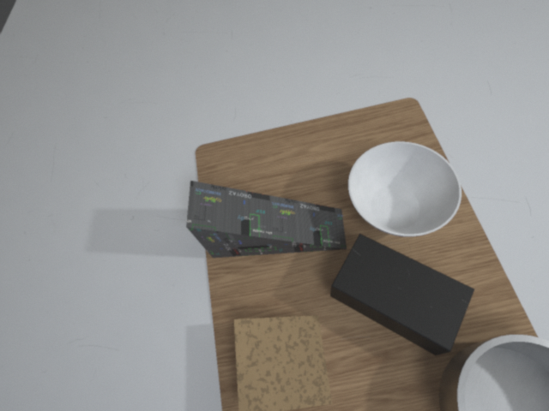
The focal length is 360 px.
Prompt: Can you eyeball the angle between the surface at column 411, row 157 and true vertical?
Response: approximately 27 degrees

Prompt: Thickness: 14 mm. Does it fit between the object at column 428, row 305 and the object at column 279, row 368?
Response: yes

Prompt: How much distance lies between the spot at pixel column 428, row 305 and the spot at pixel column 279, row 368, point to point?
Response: approximately 123 mm

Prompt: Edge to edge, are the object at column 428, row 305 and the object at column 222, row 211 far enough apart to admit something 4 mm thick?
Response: yes

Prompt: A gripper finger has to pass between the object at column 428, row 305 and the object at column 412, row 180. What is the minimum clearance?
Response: approximately 9 mm

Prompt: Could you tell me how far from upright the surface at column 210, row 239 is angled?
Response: approximately 0 degrees

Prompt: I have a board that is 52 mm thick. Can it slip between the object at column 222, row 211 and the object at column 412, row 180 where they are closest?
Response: no

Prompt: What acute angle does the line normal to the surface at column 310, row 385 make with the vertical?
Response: approximately 26 degrees

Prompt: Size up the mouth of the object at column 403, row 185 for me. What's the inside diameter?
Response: approximately 88 mm

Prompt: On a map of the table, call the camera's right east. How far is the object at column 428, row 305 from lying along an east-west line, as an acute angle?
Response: approximately 32 degrees

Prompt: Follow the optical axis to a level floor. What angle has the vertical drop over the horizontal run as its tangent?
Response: approximately 62 degrees

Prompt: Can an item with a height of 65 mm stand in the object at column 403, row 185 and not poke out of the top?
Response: no

